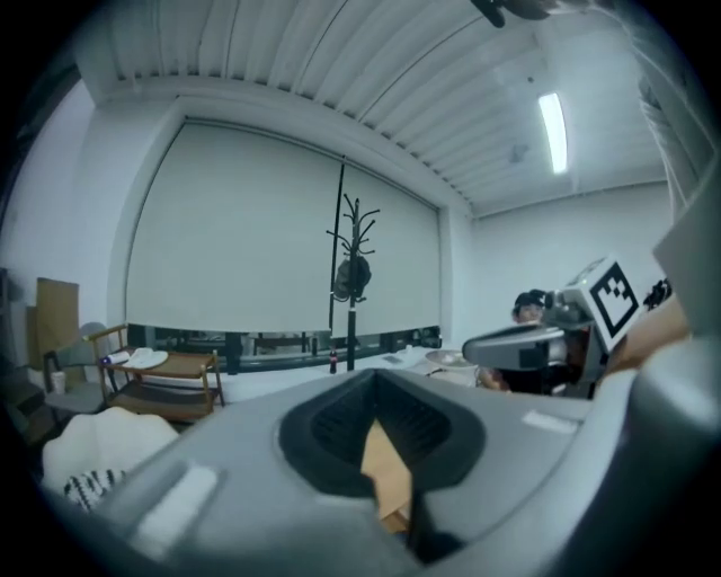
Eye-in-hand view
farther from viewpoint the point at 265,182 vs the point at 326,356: point at 326,356
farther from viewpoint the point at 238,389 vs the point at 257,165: point at 257,165
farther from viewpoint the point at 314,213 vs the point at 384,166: point at 384,166
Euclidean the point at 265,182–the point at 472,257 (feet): 10.4
